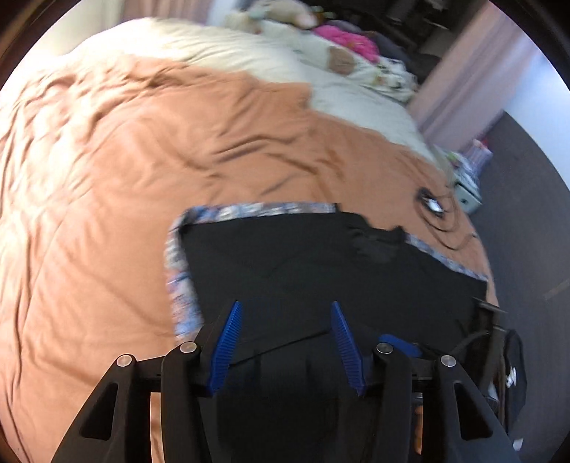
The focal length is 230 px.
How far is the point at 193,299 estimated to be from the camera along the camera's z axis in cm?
22.0

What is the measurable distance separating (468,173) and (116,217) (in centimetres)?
186.9

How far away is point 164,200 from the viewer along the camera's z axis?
28.4cm

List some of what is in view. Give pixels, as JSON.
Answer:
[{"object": "cream blanket", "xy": [209, 46]}]

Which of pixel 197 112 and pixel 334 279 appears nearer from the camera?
pixel 334 279

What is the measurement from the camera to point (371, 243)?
38.3 cm

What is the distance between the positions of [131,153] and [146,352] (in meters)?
0.296

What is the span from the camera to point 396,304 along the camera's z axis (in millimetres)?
334

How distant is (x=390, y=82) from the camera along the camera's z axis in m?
1.056

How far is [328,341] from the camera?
0.830 ft

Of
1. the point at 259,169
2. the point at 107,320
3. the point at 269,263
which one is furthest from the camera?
the point at 259,169

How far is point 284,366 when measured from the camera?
0.717 ft

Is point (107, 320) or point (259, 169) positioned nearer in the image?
point (107, 320)

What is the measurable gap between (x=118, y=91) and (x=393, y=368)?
0.627 m

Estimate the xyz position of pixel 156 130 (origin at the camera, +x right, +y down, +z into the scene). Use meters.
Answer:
(-0.223, -0.181, 0.320)

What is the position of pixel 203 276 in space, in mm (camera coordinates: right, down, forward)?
(-93, 51, 243)

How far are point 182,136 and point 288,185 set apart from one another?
0.200 m

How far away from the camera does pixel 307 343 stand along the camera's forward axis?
9.56 inches
